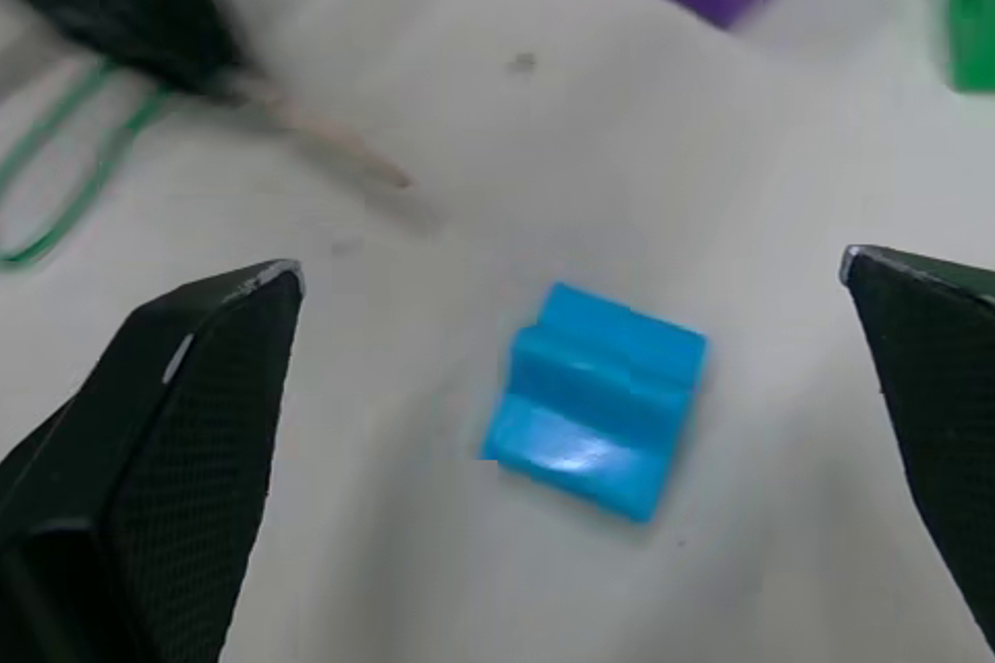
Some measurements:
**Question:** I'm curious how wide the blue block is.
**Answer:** About 3 centimetres.

